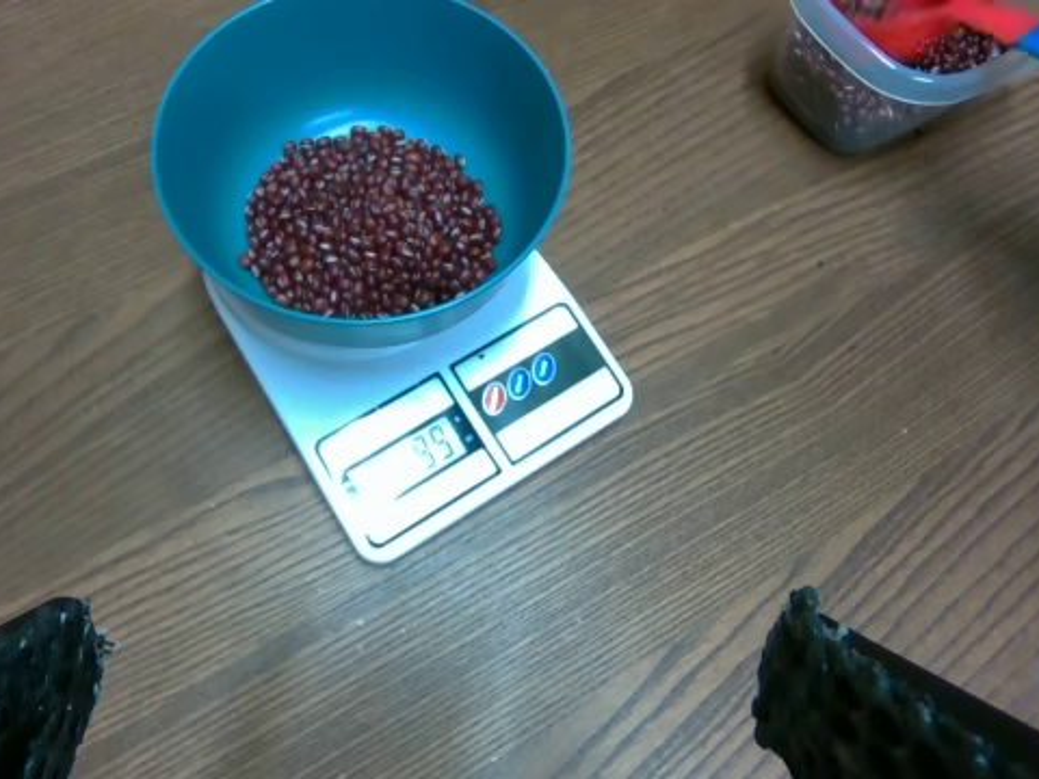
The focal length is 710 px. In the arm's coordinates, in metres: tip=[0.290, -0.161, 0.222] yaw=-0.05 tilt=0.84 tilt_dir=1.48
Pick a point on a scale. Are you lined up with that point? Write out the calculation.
Scale: at (553, 390)
Where the gripper would land if it went straight down: (415, 664)
Error right in the picture ≈ 0.063 m
Error up in the picture ≈ 0.123 m
Picture right, in the arm's axes = (cos(yaw), sin(yaw)) = (cos(-0.05), sin(-0.05)) = (0.999, -0.050)
Picture up, in the arm's axes = (-sin(yaw), cos(yaw)) = (0.050, 0.999)
Move = error right × picture right + error up × picture up = 0.063 × (0.999, -0.050) + 0.123 × (0.050, 0.999) = (0.069, 0.120) m
Goal = tip + move = (0.290, -0.161) + (0.069, 0.120) = (0.359, -0.041) m
Length of the move = √(0.069² + 0.120²) = 0.138 m
Lined up (within 0.02 m)? 0.138 ≥ 0.02, so no
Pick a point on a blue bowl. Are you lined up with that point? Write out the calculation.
Blue bowl: at (527, 130)
Where the gripper would land if it went straight down: (415, 664)
Error right in the picture ≈ 0.045 m
Error up in the picture ≈ 0.225 m
Picture right, in the arm's axes = (cos(yaw), sin(yaw)) = (cos(-0.05), sin(-0.05)) = (0.999, -0.050)
Picture up, in the arm's axes = (-sin(yaw), cos(yaw)) = (0.050, 0.999)
Move = error right × picture right + error up × picture up = 0.045 × (0.999, -0.050) + 0.225 × (0.050, 0.999) = (0.056, 0.223) m
Goal = tip + move = (0.290, -0.161) + (0.056, 0.223) = (0.346, 0.062) m
Length of the move = √(0.056² + 0.223²) = 0.230 m
Lined up (within 0.02 m)? 0.230 ≥ 0.02, so no
